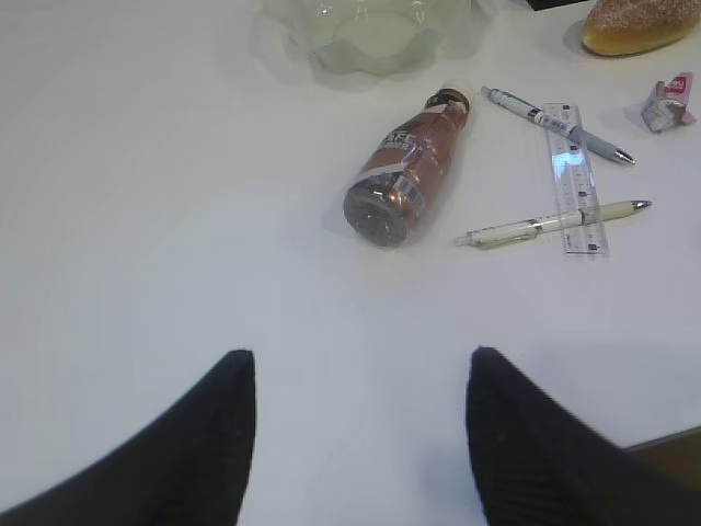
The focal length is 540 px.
Question: left or right of the gripper, the ruler @ (572, 176)?
Answer: Right

Question: What forward advance puts the fingertips level with the ruler @ (572, 176)?
Answer: 32.4 cm

Question: Find the depth of the coffee bottle @ (411, 164).
Answer: 38.3 cm

Question: Is the gripper lined up with the coffee bottle @ (411, 164) to within 3 cm?
Answer: No

